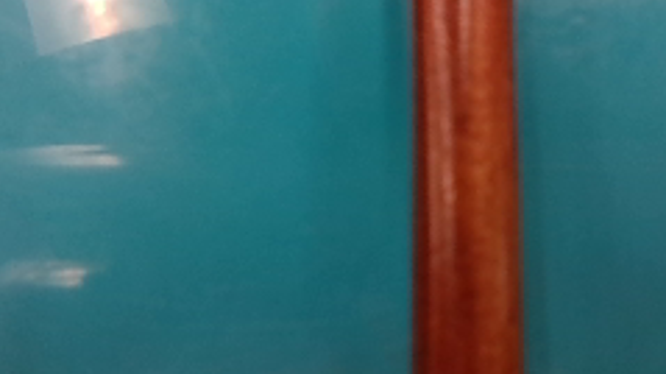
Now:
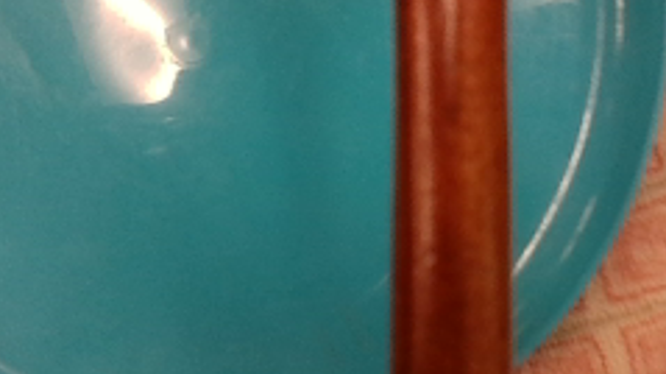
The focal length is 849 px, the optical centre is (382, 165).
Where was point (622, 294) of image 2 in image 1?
out of view
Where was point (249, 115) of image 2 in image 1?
out of view
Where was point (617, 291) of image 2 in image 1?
out of view
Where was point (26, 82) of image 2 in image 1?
out of view
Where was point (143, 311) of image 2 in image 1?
out of view
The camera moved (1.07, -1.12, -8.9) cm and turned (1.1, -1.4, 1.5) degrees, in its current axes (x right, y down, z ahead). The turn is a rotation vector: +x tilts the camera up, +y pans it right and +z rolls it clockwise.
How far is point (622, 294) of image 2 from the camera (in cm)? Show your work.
Same point in image 1: out of view, so can't triangulate
Depth by eye ≈ 16.9 cm
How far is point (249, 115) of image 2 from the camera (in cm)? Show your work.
Same point in image 1: out of view, so can't triangulate
Depth by eye ≈ 16.4 cm
